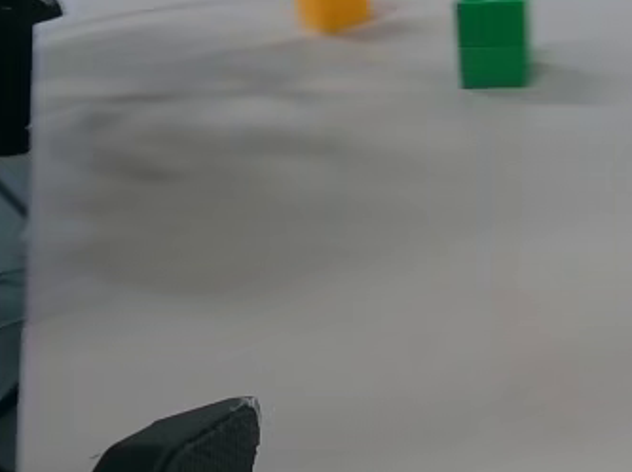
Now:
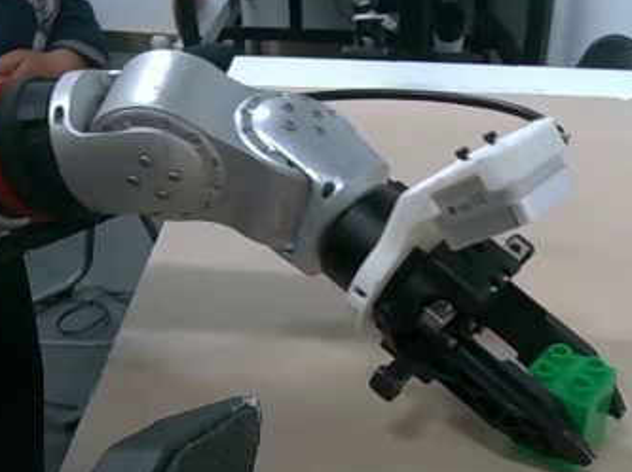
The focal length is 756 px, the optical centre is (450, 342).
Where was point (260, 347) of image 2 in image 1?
[173, 95]
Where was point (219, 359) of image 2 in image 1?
[136, 111]
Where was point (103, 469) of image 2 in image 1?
on the gripper
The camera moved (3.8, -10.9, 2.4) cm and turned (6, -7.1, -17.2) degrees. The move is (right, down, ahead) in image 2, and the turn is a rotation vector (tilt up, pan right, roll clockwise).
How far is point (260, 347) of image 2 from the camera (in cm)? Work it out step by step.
In image 1: (173, 95)
Lens distortion: small
With the camera's turn undone = (173, 95) rotated by (-6, 7.1, 17.2) degrees = (348, 133)
Disparity in y = 133 − 347 = -214 px
Pixels from centre = 133 − 342 = -209 px
Depth = (focal length × move down − pixels from centre × move ahead) / disparity = (756 × (-10.9) − (-209) × 2.4) / (-214) = (-8240.4 − (-501.6)) / (-214) = -7738.8 / (-214) = 36.2 cm
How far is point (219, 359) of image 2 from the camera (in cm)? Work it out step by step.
In image 1: (136, 111)
Lens distortion: small
With the camera's turn undone = (136, 111) rotated by (-6, 7.1, 17.2) degrees = (312, 138)
Disparity in y = 138 − 359 = -221 px
Pixels from centre = 138 − 342 = -204 px
Depth = (focal length × move down − pixels from centre × move ahead) / disparity = (756 × (-10.9) − (-204) × 2.4) / (-221) = (-8240.4 − (-489.6)) / (-221) = -7750.8 / (-221) = 35.1 cm
